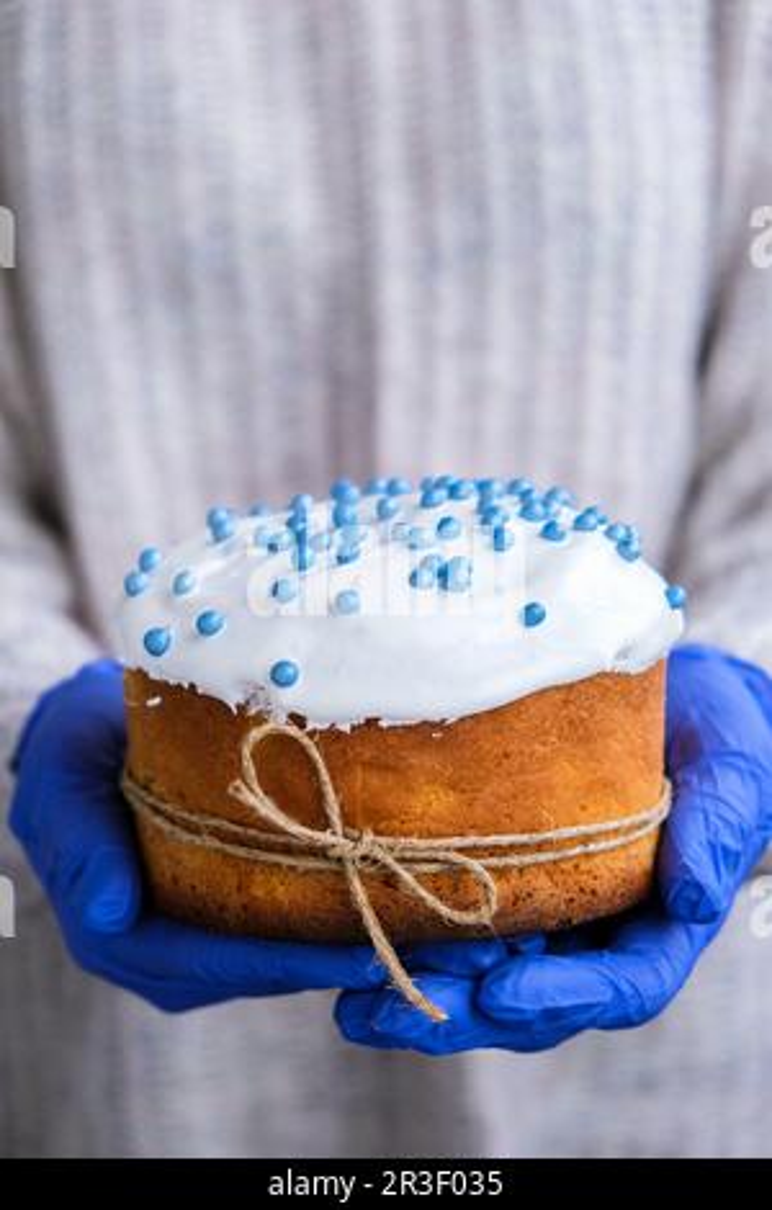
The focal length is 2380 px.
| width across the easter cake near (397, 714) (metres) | 0.142 |
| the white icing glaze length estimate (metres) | 0.148 |
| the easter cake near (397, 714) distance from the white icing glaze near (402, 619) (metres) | 0.025 |
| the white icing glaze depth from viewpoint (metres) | 0.622 |
